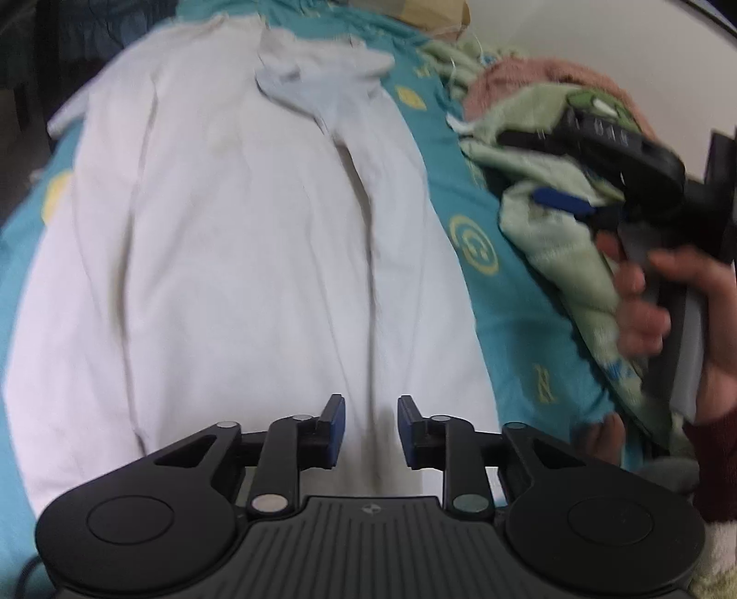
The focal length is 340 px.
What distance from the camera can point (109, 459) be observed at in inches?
5.65

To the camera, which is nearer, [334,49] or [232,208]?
[232,208]

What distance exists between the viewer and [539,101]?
440mm

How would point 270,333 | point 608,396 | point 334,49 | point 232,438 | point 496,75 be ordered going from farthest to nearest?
point 496,75 > point 334,49 > point 608,396 > point 270,333 > point 232,438

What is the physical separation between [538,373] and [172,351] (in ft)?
1.08

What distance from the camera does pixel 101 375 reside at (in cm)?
15.9

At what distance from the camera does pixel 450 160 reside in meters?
0.45

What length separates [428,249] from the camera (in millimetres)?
294

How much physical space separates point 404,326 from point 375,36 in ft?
2.43

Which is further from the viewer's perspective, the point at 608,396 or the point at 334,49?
the point at 334,49

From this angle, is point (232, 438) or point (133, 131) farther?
point (133, 131)

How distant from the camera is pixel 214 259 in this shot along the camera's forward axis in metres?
0.22

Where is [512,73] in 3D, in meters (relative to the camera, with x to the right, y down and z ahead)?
(0.288, -0.510, 0.526)

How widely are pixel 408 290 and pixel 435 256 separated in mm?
52

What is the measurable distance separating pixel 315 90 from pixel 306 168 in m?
0.17

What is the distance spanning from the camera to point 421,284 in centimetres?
27.3

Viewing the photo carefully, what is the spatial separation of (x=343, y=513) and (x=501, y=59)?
845 millimetres

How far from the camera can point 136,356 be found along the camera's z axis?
17.1cm

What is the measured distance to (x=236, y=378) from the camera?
0.20m

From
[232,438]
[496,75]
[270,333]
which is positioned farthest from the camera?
[496,75]

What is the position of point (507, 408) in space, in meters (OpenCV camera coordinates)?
(0.121, 0.079, 0.286)

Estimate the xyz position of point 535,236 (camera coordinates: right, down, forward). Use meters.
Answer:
(0.214, -0.112, 0.406)

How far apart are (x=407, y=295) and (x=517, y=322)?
0.15m
